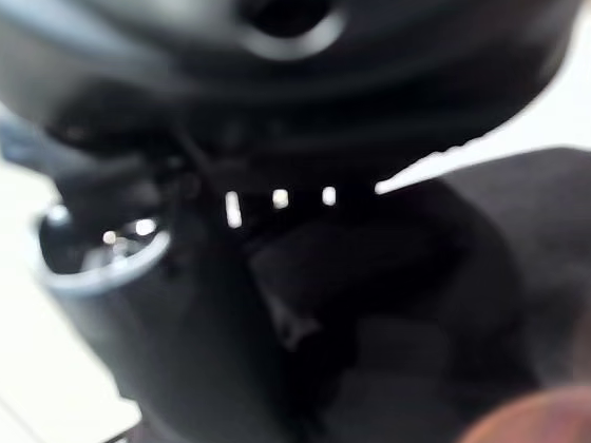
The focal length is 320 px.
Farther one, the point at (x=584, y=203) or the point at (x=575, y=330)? point at (x=584, y=203)
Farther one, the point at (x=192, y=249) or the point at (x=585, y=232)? point at (x=585, y=232)
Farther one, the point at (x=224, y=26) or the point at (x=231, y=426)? point at (x=231, y=426)
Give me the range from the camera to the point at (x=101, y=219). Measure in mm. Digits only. 63
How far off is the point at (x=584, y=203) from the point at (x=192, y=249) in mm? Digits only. 143
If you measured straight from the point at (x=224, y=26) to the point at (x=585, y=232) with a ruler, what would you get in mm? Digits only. 144
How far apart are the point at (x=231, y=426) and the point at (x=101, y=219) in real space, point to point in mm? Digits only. 56
